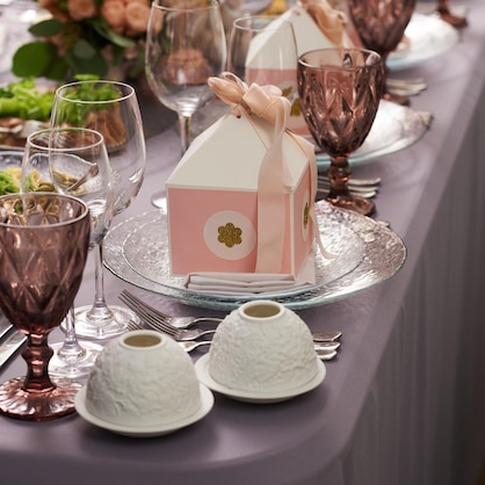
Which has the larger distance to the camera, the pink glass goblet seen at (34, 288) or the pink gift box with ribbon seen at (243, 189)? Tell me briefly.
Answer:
I think the pink gift box with ribbon.
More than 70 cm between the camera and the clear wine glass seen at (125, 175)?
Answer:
Yes
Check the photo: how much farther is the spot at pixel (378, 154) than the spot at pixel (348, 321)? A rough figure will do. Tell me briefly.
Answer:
I'd say 38 cm.
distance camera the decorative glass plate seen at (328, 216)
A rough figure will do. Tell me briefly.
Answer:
It's roughly 182 cm from the lens.
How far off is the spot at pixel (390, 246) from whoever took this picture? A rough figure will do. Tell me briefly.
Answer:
Roughly 174 cm.
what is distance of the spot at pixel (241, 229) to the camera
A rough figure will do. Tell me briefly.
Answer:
Close to 168 cm.
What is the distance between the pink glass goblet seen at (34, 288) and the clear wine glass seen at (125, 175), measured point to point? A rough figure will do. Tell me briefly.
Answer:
It's about 22 cm.
